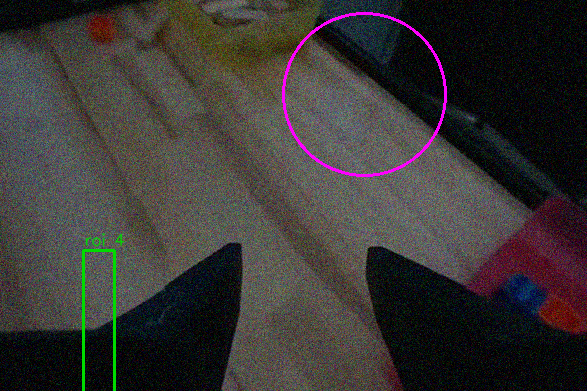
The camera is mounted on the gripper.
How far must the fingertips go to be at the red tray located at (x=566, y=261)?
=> approx. 40.8 centimeters
